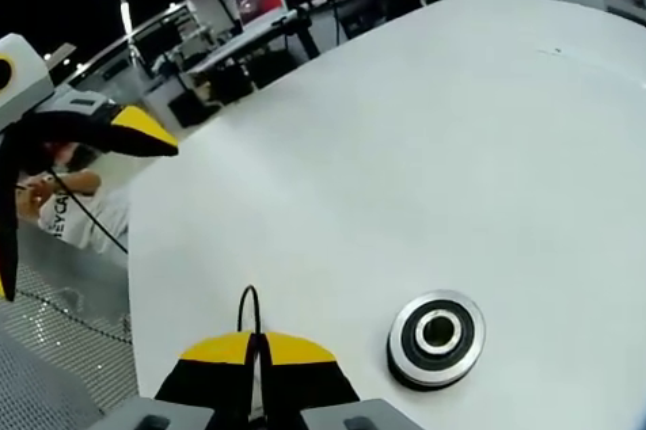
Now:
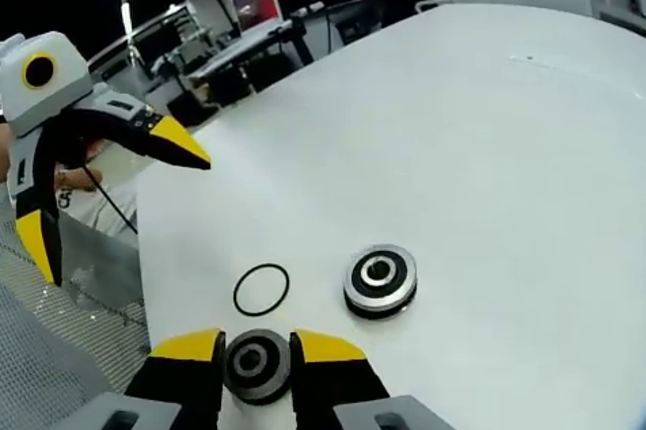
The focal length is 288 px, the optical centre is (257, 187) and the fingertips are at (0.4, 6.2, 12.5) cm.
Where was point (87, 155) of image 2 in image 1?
[55, 162]
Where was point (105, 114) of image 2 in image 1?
[67, 113]
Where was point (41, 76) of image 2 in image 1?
out of view
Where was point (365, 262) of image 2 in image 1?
[423, 316]
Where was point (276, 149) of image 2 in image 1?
[277, 146]
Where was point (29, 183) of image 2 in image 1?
out of view
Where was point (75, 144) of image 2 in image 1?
[38, 154]
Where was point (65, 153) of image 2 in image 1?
[30, 161]
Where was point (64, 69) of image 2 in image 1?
[22, 71]
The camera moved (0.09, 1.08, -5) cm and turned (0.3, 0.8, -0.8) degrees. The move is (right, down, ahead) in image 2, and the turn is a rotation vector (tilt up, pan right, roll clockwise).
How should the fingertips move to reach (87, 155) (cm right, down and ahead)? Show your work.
In image 1: (55, 162)
Lens distortion: too large to triangulate
Depth by eye ≈ 23.1 cm
Right of the camera ≈ -15.7 cm
Down from the camera ≈ -3.0 cm
Offset = (right, down, depth) − fingertips = (-15.7, -3.0, 23.1) − (0.4, 6.2, 12.5) = (-16.1, -9.2, 10.6) cm
Would the fingertips close on that exact spot? no
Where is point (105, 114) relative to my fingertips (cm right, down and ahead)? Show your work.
In image 1: (67, 113)
Lens distortion: too large to triangulate
Depth by eye ≈ 18.4 cm
Right of the camera ≈ -11.1 cm
Down from the camera ≈ -5.4 cm
Offset = (right, down, depth) − fingertips = (-11.1, -5.4, 18.4) − (0.4, 6.2, 12.5) = (-11.5, -11.6, 5.9) cm
Would the fingertips close on that exact spot? no
